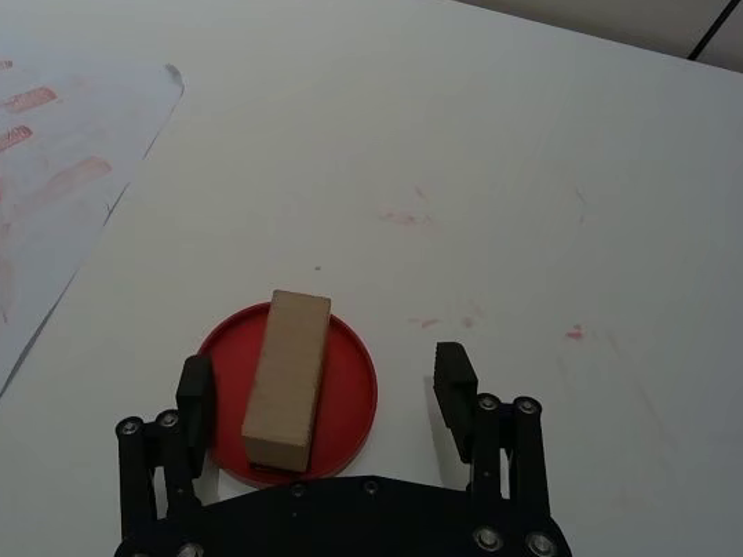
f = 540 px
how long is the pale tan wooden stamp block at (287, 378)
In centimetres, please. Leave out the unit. 5.4
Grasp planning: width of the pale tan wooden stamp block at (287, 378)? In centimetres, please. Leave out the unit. 1.9
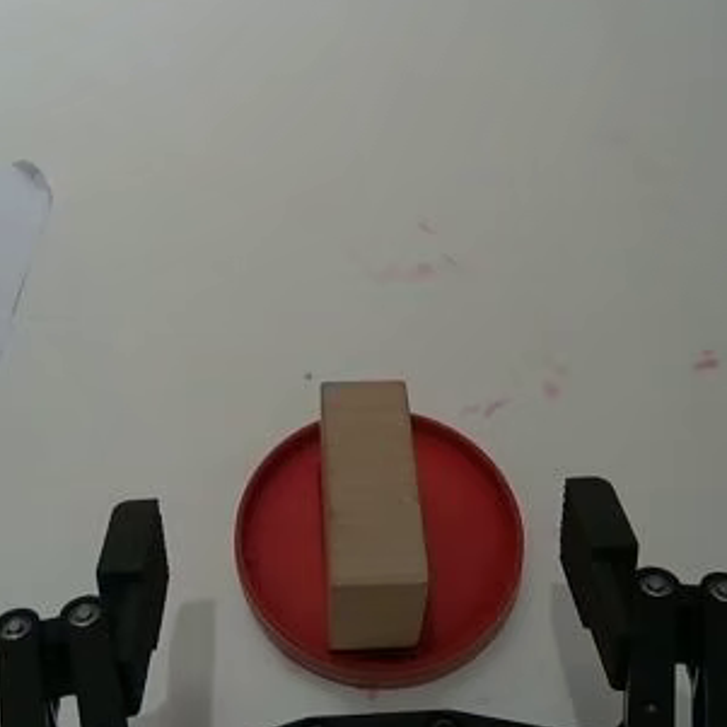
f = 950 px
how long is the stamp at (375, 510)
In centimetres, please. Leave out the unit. 5.5
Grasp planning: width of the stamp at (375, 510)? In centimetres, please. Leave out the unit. 1.9
